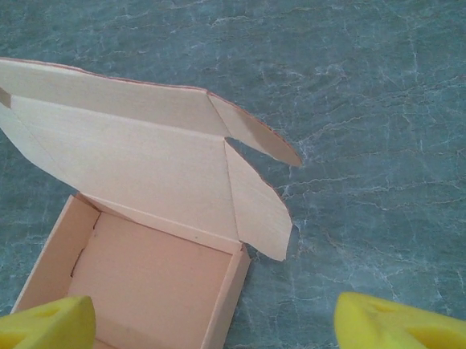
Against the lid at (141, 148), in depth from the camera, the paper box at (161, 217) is farther.
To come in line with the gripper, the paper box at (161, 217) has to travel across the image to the right.
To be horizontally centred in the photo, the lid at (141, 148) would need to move right.
